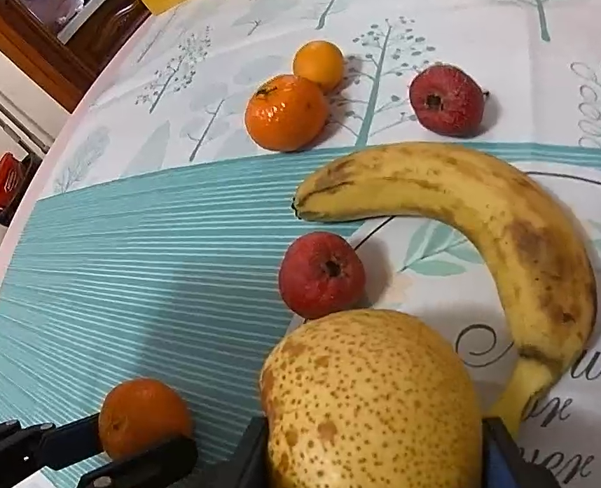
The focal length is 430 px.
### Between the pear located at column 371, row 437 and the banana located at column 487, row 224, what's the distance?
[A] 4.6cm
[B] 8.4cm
B

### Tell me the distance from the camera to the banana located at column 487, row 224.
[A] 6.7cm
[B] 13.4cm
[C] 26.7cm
B

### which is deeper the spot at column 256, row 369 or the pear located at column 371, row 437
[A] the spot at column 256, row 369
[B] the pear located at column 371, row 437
A

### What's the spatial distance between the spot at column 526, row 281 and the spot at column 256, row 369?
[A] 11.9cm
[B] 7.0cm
A

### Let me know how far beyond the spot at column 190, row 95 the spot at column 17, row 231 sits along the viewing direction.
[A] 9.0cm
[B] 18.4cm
A

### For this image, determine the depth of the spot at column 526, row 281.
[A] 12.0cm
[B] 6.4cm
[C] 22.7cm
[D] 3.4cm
A

